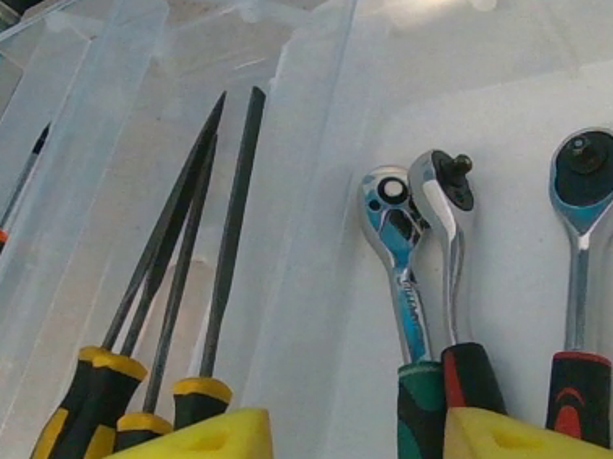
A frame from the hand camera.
Input: quick q: point x=295, y=60 under 20 cm from the cam?
A: Yes
B: No
Output: B
Input: Point x=125, y=130 is how far from the camera?
A: 89.7 cm
B: 25.9 cm
C: 48.2 cm
Output: B
Input: If you measured from the camera, would point x=245, y=60 or point x=608, y=394 be closer?
A: point x=608, y=394
B: point x=245, y=60
Output: A
Input: Which is more close to camera, point x=443, y=420 or point x=47, y=127?
A: point x=47, y=127
B: point x=443, y=420
Output: B
Input: From the camera, how far is point x=521, y=125?
A: 25.6 cm
B: 106.1 cm
C: 66.0 cm
D: 41.1 cm
Output: A
